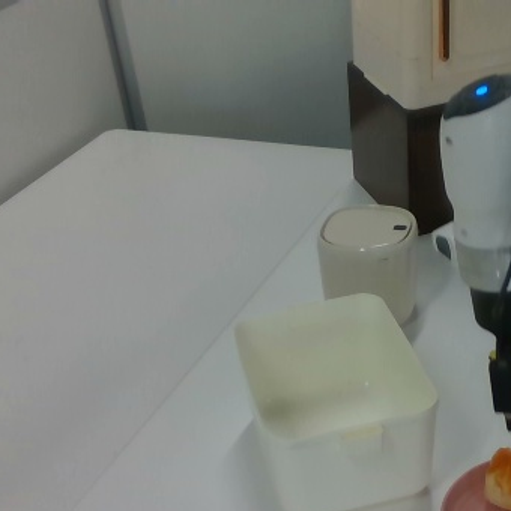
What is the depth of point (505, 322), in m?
0.880
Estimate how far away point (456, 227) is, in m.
0.846
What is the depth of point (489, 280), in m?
0.848
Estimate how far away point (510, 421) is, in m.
0.934
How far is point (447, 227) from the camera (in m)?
0.908
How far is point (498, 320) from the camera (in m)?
0.883
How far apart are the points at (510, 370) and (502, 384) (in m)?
0.019
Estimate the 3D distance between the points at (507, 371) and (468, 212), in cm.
16.2
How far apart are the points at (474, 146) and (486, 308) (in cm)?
17.3
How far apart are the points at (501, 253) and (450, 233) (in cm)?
7.4
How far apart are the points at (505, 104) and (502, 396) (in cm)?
29.8
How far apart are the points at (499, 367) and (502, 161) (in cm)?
20.4
